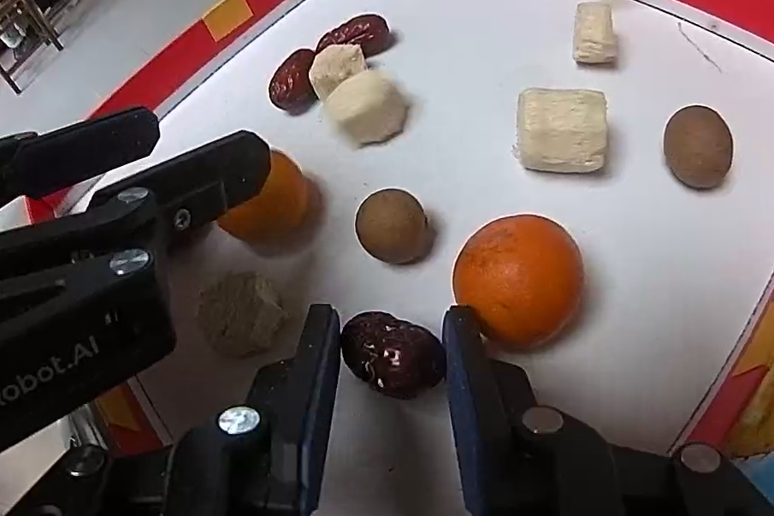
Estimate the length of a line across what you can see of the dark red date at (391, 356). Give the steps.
Physical size: about 1.8 cm
Edges: (378, 392), (406, 320)
Size in pixels = sqrt((406 - 378)^2 + (392 - 320)^2) = 77 px
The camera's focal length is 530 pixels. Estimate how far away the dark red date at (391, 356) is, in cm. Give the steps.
Distance = focal length * physical size / size in pixels = 530 * 1.8 / 77 = 12.4 cm
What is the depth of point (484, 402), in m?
0.08
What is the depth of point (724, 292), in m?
0.13
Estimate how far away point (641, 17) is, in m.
0.20
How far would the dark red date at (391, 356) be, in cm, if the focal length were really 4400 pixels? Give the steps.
Distance = focal length * physical size / size in pixels = 4400 * 1.8 / 77 = 102.9 cm
